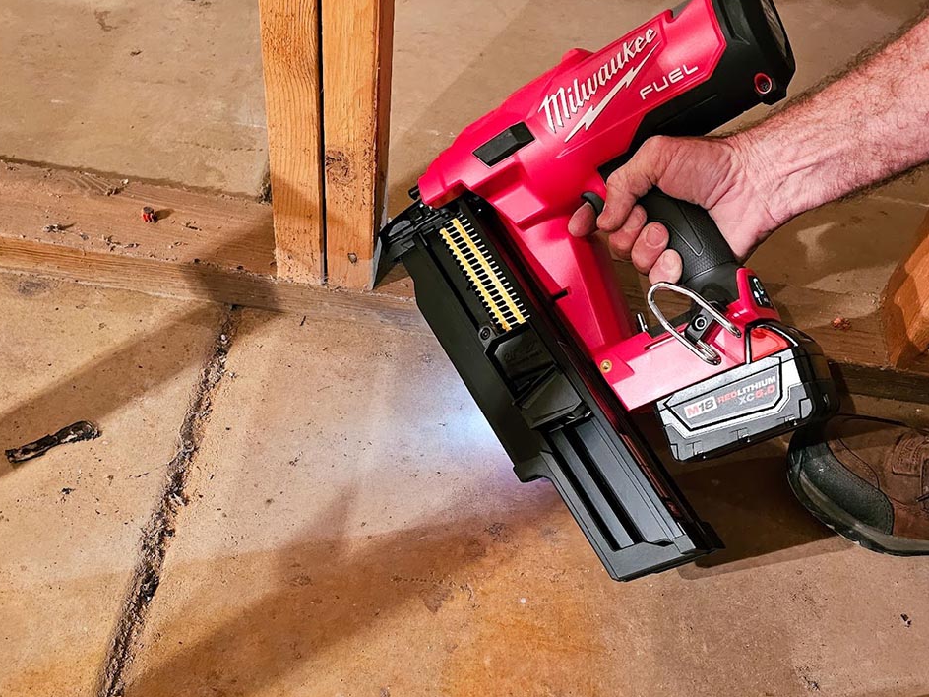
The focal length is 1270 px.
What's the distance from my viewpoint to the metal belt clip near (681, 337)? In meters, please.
0.875 m
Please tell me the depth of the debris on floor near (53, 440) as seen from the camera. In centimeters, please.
96.5 cm
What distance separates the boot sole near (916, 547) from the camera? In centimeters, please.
97.6 cm
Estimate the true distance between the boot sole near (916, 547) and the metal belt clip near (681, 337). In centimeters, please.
27.3 cm
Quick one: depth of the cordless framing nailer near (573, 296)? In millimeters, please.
941 mm
